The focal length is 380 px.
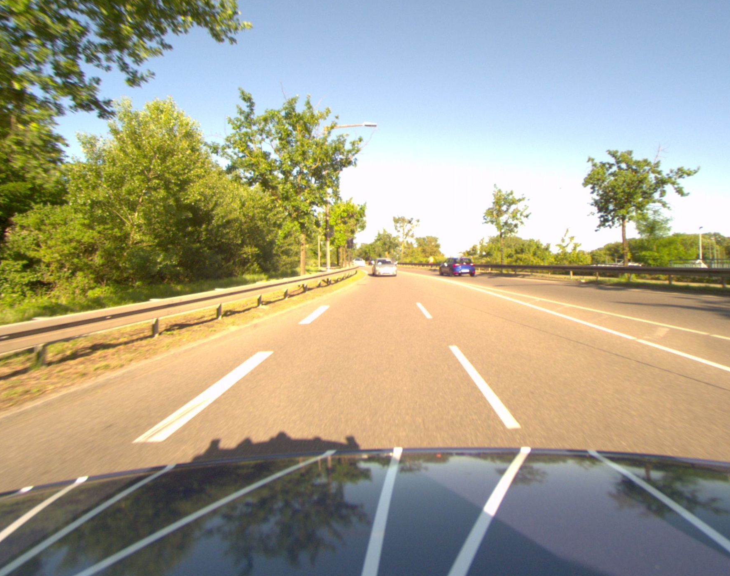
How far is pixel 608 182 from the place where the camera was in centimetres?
1614

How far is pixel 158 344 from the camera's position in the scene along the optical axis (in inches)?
290

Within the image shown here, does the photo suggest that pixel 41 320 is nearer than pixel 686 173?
Yes

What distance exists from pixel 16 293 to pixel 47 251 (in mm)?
1729

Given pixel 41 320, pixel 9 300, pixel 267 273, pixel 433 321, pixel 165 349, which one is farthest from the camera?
pixel 267 273

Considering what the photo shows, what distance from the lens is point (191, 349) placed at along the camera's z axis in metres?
7.10

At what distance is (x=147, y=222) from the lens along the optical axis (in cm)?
1499

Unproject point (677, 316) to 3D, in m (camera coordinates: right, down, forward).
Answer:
(7.46, 0.70, 8.40)

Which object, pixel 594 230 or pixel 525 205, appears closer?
pixel 594 230

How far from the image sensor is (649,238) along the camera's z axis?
61.3 feet

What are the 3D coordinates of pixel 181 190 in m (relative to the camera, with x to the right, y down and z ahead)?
(-8.06, -4.39, 17.40)

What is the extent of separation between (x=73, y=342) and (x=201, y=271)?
52.3 ft

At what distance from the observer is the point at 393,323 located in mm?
9274

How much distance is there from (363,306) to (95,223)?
37.8ft

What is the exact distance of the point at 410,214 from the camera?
6166 centimetres

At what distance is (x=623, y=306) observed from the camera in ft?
33.7

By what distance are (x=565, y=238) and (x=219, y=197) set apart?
23.8 m

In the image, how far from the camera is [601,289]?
14725mm

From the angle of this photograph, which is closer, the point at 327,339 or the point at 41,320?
the point at 327,339

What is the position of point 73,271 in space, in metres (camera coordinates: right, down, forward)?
(-10.83, -0.68, 15.28)

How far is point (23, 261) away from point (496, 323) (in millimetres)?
15730

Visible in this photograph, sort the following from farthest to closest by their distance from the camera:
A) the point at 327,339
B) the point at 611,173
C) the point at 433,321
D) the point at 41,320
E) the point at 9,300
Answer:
1. the point at 611,173
2. the point at 9,300
3. the point at 41,320
4. the point at 433,321
5. the point at 327,339

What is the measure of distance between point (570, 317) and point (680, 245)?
16493 millimetres
